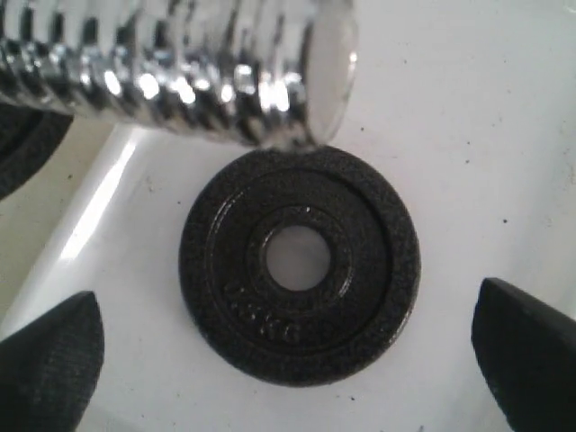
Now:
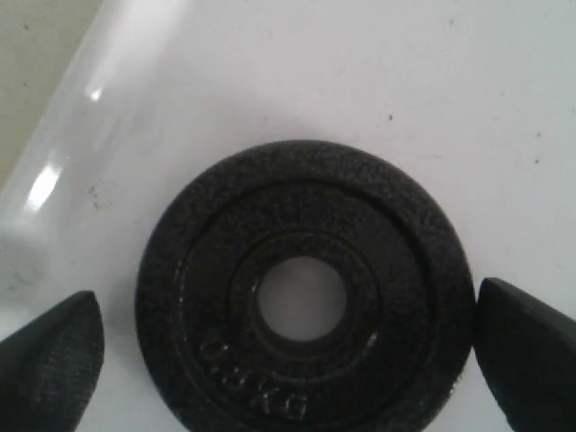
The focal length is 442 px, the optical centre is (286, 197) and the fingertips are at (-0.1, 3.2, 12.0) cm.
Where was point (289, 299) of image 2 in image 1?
[288, 259]
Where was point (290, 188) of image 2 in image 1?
[290, 174]
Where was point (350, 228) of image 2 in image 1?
[332, 204]
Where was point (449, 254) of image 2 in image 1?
[400, 221]
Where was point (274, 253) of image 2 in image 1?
[278, 220]
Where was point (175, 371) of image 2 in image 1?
[207, 303]
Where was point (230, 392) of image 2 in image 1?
[245, 323]
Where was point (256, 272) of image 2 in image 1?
[265, 233]
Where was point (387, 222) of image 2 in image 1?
[358, 200]
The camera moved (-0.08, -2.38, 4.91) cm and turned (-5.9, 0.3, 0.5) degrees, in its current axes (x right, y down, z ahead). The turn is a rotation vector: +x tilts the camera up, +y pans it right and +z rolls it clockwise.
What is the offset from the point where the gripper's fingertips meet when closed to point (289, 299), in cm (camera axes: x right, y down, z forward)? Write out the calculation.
Same point in image 1: (288, 259)
Lens distortion: small
Corrected for the turn = (288, 259) rotated by (5.9, -0.3, -0.5) degrees = (286, 213)
Parallax in y = 213 - 299 = -86 px
Pixels from centre = 213 - 197 = 16 px
Depth = (focal length * move down - pixels from centre * move ahead) / parallax = (442 * (-2.38) - 16 * 4.91) / (-86) = (-1051.96 - 78.56) / (-86) = -1130.52 / (-86) = 13.1 cm
Right of the camera = (x - centre x) * depth / focal length = (289 - 286) * 13.1 / 442 = 0.1 cm
Down from the camera = (y - centre y) * depth / focal length = (299 - 197) * 13.1 / 442 = 3.0 cm
From the fingertips = (right, down, depth) - fingertips = (0.1, 3.0, 13.1) - (-0.1, 3.2, 12.0) = (0.2, -0.2, 1.1) cm
Between the fingers? maybe
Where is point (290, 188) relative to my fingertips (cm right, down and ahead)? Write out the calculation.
Same point in image 1: (290, 174)
Lens distortion: small
Corrected for the turn = (290, 174) rotated by (5.9, -0.3, -0.5) degrees = (287, 128)
Parallax in y = 128 - 188 = -60 px
Pixels from centre = 128 - 197 = -69 px
Depth = (focal length * move down - pixels from centre * move ahead) / parallax = (442 * (-2.38) - (-69) * 4.91) / (-60) = (-1051.96 - (-338.79)) / (-60) = -713.17 / (-60) = 11.9 cm
Right of the camera = (x - centre x) * depth / focal length = (290 - 286) * 11.9 / 442 = 0.1 cm
Down from the camera = (y - centre y) * depth / focal length = (188 - 197) * 11.9 / 442 = -0.2 cm
From the fingertips = (right, down, depth) - fingertips = (0.1, -0.2, 11.9) - (-0.1, 3.2, 12.0) = (0.2, -3.4, -0.1) cm
Between the fingers? no
